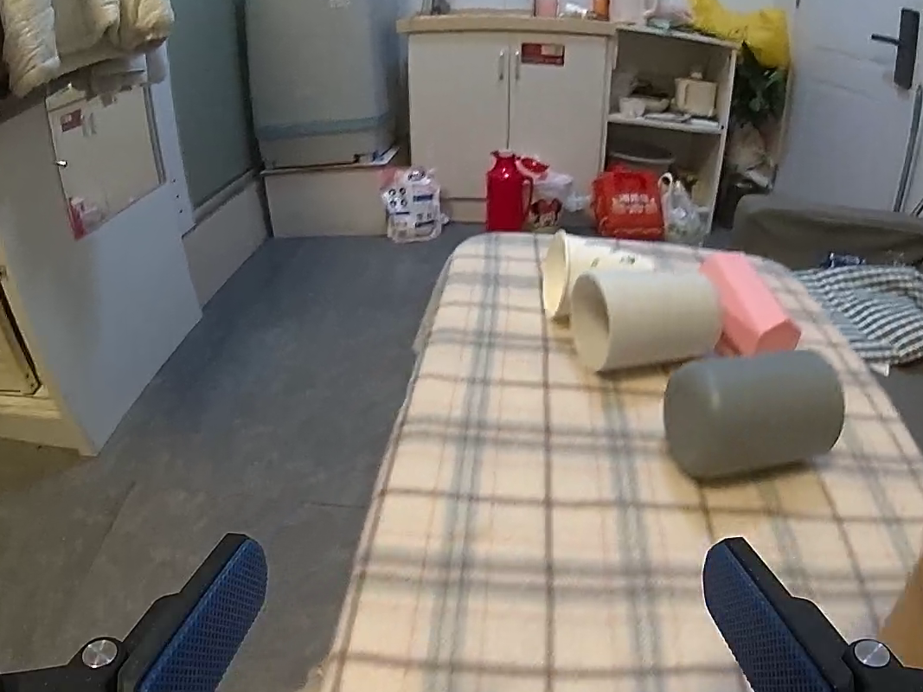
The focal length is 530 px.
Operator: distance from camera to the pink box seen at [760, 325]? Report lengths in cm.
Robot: Around 37.0 centimeters
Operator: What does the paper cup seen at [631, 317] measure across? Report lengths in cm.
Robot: Around 6.6 centimeters
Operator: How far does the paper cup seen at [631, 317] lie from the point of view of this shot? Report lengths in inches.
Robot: Around 13.8 inches
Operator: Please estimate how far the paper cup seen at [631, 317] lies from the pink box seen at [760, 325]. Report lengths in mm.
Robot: Around 115 millimeters
